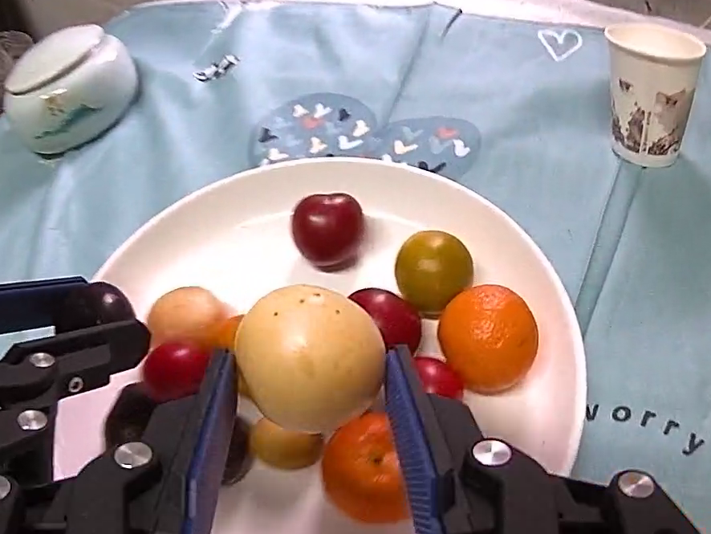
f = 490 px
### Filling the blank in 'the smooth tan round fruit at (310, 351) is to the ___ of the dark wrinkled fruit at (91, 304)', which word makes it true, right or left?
right

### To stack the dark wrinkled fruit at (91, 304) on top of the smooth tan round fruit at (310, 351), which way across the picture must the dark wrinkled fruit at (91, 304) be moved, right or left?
right

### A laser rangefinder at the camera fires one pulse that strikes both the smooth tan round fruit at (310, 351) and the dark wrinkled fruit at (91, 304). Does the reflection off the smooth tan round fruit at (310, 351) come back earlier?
yes

